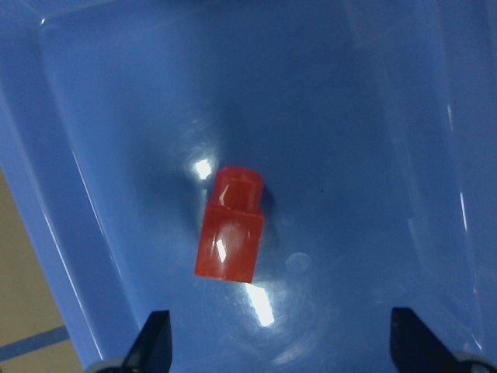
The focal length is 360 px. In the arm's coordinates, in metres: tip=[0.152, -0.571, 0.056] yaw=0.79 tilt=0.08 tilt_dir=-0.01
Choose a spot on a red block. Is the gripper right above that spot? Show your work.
Red block: at (234, 217)
Spot straight below the gripper: (265, 263)
Offset right in the picture ≈ -0.018 m
Offset up in the picture ≈ 0.038 m
Picture right, in the arm's axes = (cos(yaw), sin(yaw)) = (cos(0.79), sin(0.79)) = (0.704, 0.710)
Picture up, in the arm's axes = (-sin(yaw), cos(yaw)) = (-0.710, 0.704)
Move = offset right × picture right + offset up × picture up = -0.018 × (0.704, 0.710) + 0.038 × (-0.710, 0.704) = (-0.040, 0.014) m
New position = tip + move = (0.152, -0.571) + (-0.040, 0.014) = (0.112, -0.557) m
Length of the move = √((-0.040)² + 0.014²) = 0.042 m
Lined up (within 0.02 m)? 0.042 ≥ 0.02, so no
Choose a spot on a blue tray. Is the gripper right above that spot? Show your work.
Blue tray: at (358, 104)
Spot straight below the gripper: (265, 263)
Offset right in the picture ≈ 0.055 m
Offset up in the picture ≈ 0.095 m
Picture right, in the arm's axes = (cos(yaw), sin(yaw)) = (cos(0.79), sin(0.79)) = (0.704, 0.710)
Picture up, in the arm's axes = (-sin(yaw), cos(yaw)) = (-0.710, 0.704)
Move = offset right × picture right + offset up × picture up = 0.055 × (0.704, 0.710) + 0.095 × (-0.710, 0.704) = (-0.029, 0.106) m
New position = tip + move = (0.152, -0.571) + (-0.029, 0.106) = (0.123, -0.465) m
Length of the move = √((-0.029)² + 0.106²) = 0.110 m
Lined up (within 0.02 m)? 0.110 ≥ 0.02, so no
